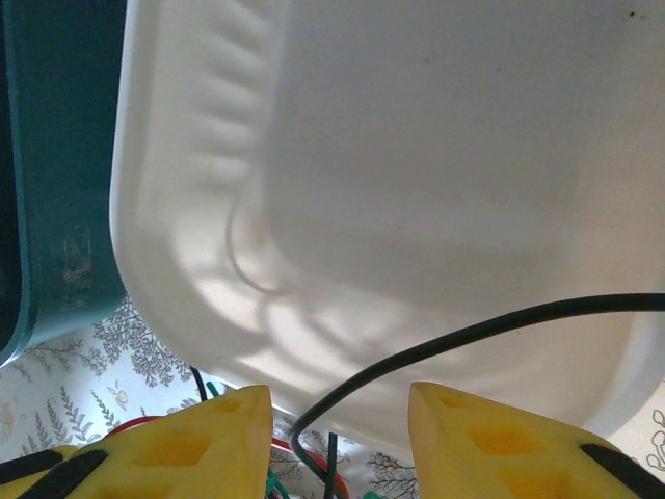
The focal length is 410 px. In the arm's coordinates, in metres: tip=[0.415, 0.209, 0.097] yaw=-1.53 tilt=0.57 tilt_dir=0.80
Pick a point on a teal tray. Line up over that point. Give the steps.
Teal tray: at (52, 156)
Spot straight below the gripper: (416, 329)
Offset right in the image ≈ -0.139 m
Offset up in the image ≈ 0.074 m
Image right, in the arm's axes = (cos(yaw), sin(yaw)) = (cos(-1.53), sin(-1.53)) = (0.041, -0.999)
Image up, in the arm's axes = (-sin(yaw), cos(yaw)) = (0.999, 0.041)
Move = offset right * image right + offset up * image up = -0.139 * (0.041, -0.999) + 0.074 * (0.999, 0.041) = (0.068, 0.142) m
Goal = tip + move = (0.415, 0.209) + (0.068, 0.142) = (0.483, 0.351) m
Distance to move = sqrt(0.068^2 + 0.142^2) = 0.157 m
Already lined up (within 0.02 m)? 0.157 >= 0.02, so no
